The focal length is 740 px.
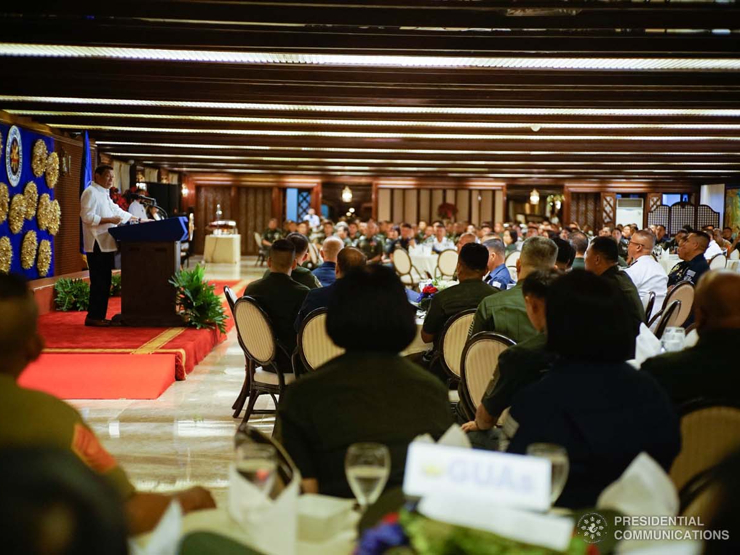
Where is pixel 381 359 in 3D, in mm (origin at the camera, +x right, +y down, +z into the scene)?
(30, 224, 2041)

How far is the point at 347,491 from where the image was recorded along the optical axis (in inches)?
79.1

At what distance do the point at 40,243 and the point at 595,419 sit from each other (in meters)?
10.1

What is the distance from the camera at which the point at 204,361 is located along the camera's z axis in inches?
294

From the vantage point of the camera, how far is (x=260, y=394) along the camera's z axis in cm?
576

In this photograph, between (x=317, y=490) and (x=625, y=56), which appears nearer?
(x=317, y=490)

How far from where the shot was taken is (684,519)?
1.72 m

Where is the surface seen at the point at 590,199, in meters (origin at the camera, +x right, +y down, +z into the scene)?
(7.49, -2.67, 25.27)

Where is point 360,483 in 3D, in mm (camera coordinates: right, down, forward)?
(-21, 442, 1596)

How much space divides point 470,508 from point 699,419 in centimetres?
123

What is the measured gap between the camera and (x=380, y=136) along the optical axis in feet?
41.1

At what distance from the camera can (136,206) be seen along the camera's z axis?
44.1 ft

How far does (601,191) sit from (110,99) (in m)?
19.2

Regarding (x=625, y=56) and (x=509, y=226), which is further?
(x=509, y=226)

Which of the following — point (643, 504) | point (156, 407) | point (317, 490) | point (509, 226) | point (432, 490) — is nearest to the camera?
point (432, 490)

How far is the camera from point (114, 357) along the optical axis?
653 cm

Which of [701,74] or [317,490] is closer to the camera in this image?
[317,490]

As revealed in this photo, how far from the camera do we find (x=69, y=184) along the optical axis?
38.7 feet

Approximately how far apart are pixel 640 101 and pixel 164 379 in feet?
18.2

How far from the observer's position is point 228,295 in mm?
5628

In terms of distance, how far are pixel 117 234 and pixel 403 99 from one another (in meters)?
3.29

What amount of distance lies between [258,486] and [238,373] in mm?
5512

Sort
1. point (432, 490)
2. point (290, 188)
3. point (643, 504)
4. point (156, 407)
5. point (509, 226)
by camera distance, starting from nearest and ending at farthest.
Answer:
point (432, 490) < point (643, 504) < point (156, 407) < point (509, 226) < point (290, 188)
